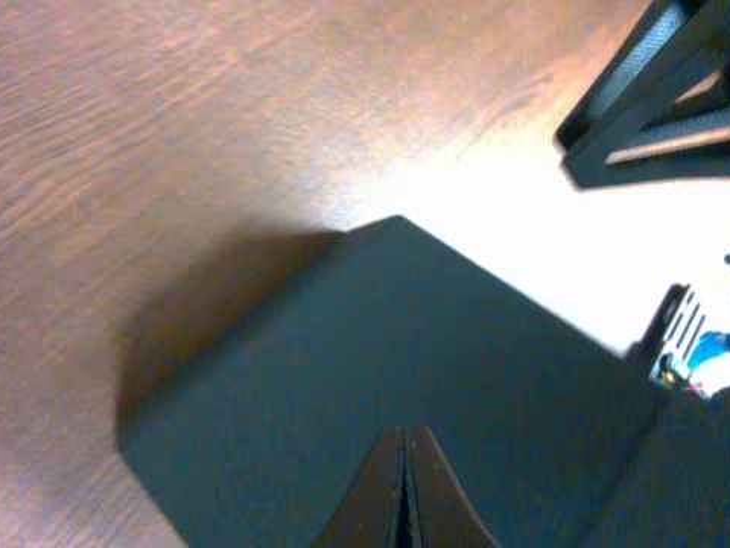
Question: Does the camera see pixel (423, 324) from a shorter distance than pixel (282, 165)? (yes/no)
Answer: yes

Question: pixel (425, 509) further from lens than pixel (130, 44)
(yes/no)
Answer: no

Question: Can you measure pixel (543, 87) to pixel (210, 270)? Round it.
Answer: about 39 cm

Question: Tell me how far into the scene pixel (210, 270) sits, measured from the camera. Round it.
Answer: about 34 cm

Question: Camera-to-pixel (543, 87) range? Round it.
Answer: about 50 cm

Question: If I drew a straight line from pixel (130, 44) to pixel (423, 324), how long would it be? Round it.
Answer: about 26 cm

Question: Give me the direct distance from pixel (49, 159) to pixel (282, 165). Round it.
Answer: about 14 cm

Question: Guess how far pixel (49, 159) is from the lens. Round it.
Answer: about 30 cm

